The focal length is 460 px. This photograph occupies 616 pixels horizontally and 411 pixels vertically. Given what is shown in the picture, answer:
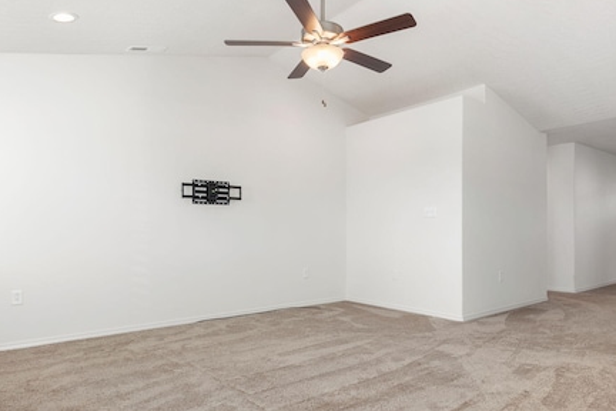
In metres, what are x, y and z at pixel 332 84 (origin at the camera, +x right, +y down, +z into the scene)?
(0.35, -1.62, 6.35)

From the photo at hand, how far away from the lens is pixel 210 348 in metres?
4.05

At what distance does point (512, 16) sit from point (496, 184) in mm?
2079

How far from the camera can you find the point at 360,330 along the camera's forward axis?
463cm

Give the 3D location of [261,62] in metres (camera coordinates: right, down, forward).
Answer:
(-0.56, -1.78, 5.92)

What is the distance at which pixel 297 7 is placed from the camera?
118 inches

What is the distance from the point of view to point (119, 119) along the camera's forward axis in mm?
4879

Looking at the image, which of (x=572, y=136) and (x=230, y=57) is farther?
(x=572, y=136)

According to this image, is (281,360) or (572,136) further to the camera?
(572,136)

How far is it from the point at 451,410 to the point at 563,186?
6.24 m

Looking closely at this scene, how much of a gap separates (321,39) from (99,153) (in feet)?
8.83

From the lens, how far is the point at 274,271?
5.90 meters

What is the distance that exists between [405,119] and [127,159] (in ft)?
10.8

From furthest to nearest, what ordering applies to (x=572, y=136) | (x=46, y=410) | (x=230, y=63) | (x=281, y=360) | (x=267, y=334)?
(x=572, y=136) → (x=230, y=63) → (x=267, y=334) → (x=281, y=360) → (x=46, y=410)

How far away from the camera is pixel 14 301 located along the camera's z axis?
14.0 ft

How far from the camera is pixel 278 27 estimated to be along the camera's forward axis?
180 inches

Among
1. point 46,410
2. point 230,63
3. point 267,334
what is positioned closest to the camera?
point 46,410

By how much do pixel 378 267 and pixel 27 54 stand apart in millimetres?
4456

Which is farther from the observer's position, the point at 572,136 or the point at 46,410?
the point at 572,136

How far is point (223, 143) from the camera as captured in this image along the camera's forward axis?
557 cm

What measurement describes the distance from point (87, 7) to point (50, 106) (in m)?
1.34

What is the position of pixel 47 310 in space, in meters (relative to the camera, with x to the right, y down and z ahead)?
(-2.44, 1.00, 4.42)

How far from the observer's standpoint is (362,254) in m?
6.36
